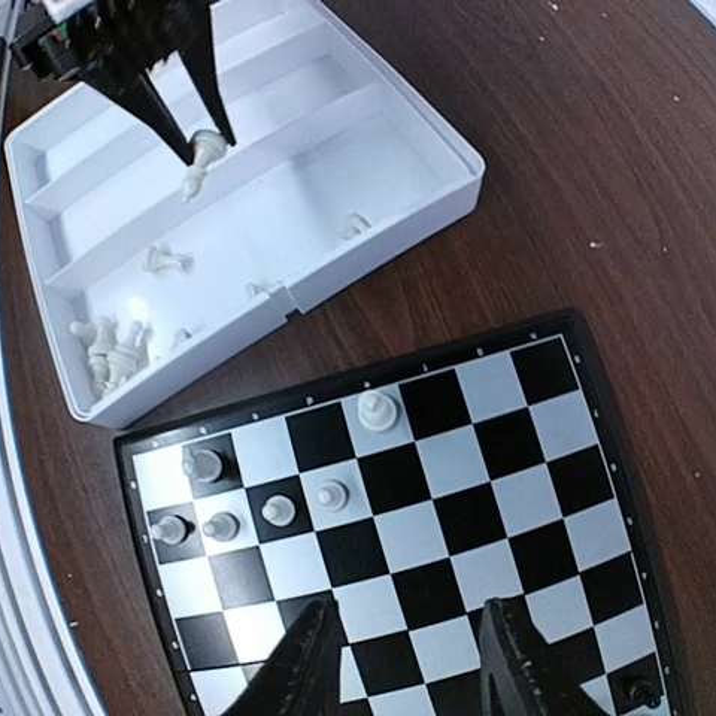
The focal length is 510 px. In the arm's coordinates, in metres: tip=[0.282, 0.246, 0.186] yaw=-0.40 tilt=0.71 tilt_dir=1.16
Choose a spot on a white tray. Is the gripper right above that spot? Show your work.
White tray: pixel (340, 140)
Going straight down, the gripper lands at: (410, 553)
Error right in the image ≈ -0.041 m
Error up in the image ≈ 0.262 m
Image right, in the arm's axes = (cos(yaw), sin(yaw)) = (cos(-0.40), sin(-0.40)) = (0.921, -0.389)
Image up, in the arm's axes = (-sin(yaw), cos(yaw)) = (0.389, 0.921)
Move = error right × image right + error up × image up = -0.041 × (0.921, -0.389) + 0.262 × (0.389, 0.921) = (0.064, 0.257) m
New position = tip + move = (0.282, 0.246) + (0.064, 0.257) = (0.346, 0.503) m
Distance to move = √(0.064² + 0.257²) = 0.265 m
Lined up (within 0.02 m)? 0.265 ≥ 0.02, so no
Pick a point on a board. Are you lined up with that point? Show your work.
Board: pixel (495, 491)
Going straight down, the gripper lands at: (410, 553)
Error right in the image ≈ 0.045 m
Error up in the image ≈ 0.031 m
Image right, in the arm's axes = (cos(yaw), sin(yaw)) = (cos(-0.40), sin(-0.40)) = (0.921, -0.389)
Image up, in the arm's axes = (-sin(yaw), cos(yaw)) = (0.389, 0.921)
Move = error right × image right + error up × image up = 0.045 × (0.921, -0.389) + 0.031 × (0.389, 0.921) = (0.054, 0.011) m
New position = tip + move = (0.282, 0.246) + (0.054, 0.011) = (0.336, 0.257) m
Distance to move = √(0.054² + 0.011²) = 0.055 m
Lined up (within 0.02 m)? 0.055 ≥ 0.02, so no
